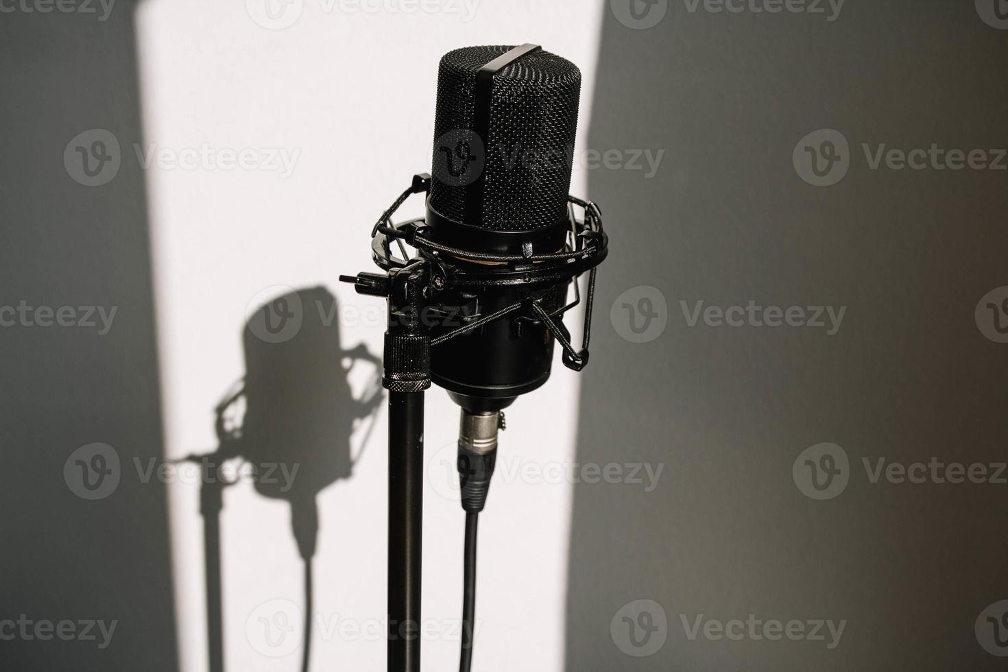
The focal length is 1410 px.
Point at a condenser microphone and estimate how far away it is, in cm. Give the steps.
Pixel: (502, 208)
Edge pixels: (493, 410), (508, 47)
Apparent span = √((508 − 493)² + (410 − 47)²) = 363 px
Actual span ≈ 16.5 cm
Depth = focal length × actual span / apparent span = 1410 × 16.5 / 363 = 64.1 cm
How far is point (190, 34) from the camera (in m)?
0.823
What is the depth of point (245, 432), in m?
0.926
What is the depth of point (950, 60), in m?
0.843
